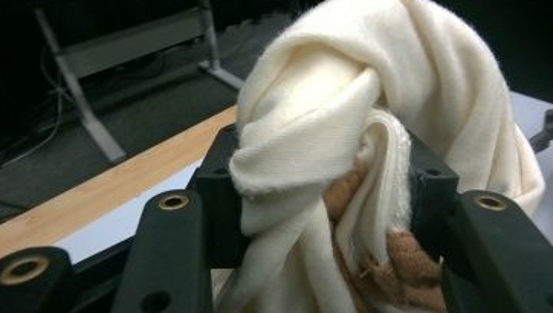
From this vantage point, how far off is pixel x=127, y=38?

The depth is 1640mm.

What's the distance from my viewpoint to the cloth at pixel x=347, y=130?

Somewhere near 79mm.

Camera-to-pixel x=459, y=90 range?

Estimated at 91mm.

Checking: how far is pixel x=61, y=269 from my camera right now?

Looks like 59mm.

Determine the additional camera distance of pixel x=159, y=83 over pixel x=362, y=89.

The gap is 1948mm.

